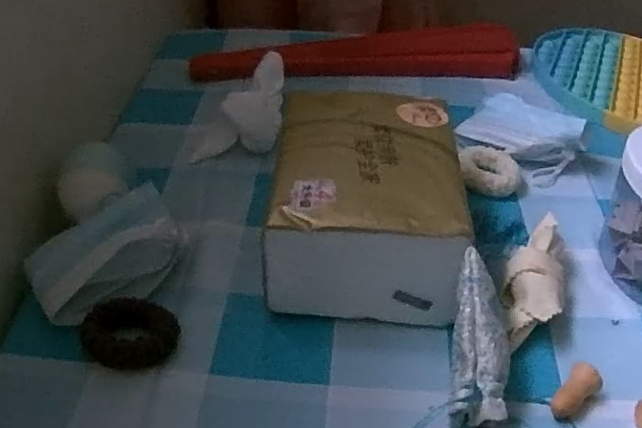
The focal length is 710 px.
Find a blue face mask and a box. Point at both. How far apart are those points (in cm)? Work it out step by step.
Blue face mask: pixel (540, 136), depth ~ 42.3 cm
Box: pixel (365, 231), depth ~ 30.5 cm
Gap across the image ~ 15.7 cm
Depth gap = 42.3 - 30.5 = 11.8 cm
Distance = sqrt(gap across the image**2 + depth gap**2) = sqrt(15.7**2 + 11.8**2) = 19.6 cm
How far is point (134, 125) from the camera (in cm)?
49.8
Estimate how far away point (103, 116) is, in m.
0.476
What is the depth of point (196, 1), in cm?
70.5
